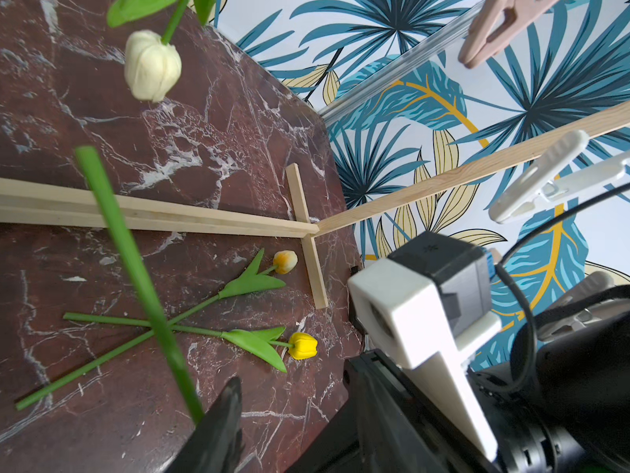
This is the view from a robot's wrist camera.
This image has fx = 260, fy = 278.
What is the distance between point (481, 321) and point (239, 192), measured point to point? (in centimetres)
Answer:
approx 36 cm
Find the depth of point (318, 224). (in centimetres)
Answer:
Depth: 50 cm.
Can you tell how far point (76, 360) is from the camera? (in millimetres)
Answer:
Depth: 195 mm.
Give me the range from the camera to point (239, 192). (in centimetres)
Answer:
I'd say 41 cm.
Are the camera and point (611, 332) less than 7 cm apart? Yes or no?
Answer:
no
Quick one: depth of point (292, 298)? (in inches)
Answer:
That's 18 in.
